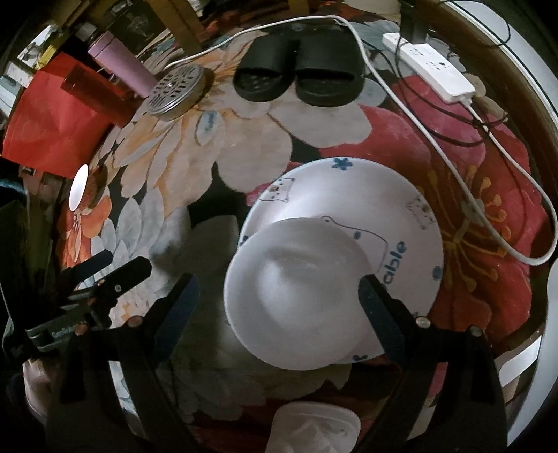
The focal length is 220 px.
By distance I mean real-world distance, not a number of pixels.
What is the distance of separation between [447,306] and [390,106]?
0.275m

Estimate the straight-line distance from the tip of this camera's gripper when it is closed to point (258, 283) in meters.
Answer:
0.033

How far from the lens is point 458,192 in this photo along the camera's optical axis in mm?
196

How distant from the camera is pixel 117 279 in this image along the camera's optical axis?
0.119 metres

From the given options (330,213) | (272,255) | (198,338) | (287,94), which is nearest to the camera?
(272,255)

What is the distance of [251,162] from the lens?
27.4 cm

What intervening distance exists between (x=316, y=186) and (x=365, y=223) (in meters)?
0.059

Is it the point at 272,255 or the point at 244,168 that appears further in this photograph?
the point at 244,168

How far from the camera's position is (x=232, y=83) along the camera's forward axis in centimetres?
32.1

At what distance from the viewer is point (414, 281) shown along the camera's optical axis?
15.8 centimetres

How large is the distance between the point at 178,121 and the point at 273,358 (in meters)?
0.396

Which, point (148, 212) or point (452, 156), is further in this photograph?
point (148, 212)

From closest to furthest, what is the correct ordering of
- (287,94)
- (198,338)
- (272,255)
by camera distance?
(272,255) → (198,338) → (287,94)

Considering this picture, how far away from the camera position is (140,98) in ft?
1.337

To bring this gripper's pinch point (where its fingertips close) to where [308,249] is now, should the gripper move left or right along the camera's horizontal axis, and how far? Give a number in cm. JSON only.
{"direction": "right", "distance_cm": 2.2}

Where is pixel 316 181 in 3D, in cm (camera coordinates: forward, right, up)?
(19.8, 3.8, 3.9)

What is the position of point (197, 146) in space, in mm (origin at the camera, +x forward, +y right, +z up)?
(306, -123, 120)

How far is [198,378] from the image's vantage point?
23.0 centimetres

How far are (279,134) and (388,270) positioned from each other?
0.215 meters

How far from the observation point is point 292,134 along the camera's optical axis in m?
0.268

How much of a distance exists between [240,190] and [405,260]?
20.7 centimetres

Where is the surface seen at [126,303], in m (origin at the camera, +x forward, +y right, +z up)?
(0.289, -0.262, -0.142)

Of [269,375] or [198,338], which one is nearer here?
[269,375]

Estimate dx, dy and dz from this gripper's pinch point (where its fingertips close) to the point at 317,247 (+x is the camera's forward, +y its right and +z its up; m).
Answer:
(0.017, 0.028, 0.019)

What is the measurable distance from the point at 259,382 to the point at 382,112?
0.389 meters

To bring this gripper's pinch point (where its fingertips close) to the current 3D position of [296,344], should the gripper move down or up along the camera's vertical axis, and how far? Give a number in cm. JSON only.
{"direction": "down", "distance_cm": 5.4}

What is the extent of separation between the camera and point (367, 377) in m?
0.179
